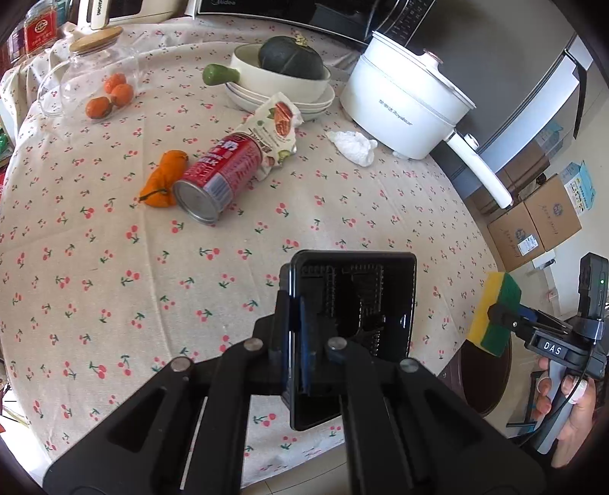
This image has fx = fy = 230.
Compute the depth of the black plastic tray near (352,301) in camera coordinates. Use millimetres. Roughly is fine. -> 151 millimeters
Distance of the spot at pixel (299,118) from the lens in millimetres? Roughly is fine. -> 256 millimeters
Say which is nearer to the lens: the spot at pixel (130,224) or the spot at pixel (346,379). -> the spot at pixel (346,379)
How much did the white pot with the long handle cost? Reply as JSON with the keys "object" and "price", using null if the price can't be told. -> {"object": "white pot with the long handle", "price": null}
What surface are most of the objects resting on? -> A table with a cherry-print tablecloth
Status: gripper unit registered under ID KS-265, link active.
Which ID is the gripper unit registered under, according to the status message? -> The gripper unit is registered under ID KS-265.
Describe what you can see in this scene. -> A table covered with a cherry-patterned cloth holds a red can, a crumpled packet, an orange object, stacked bowls with a dark green squash-like item, a glass jug with orange items inside and a white pot with a long handle. A black tray is near the gripper in front. On the right, a hand holds another gripper device with a yellow and green sponge, and cardboard boxes sit on the floor behind.
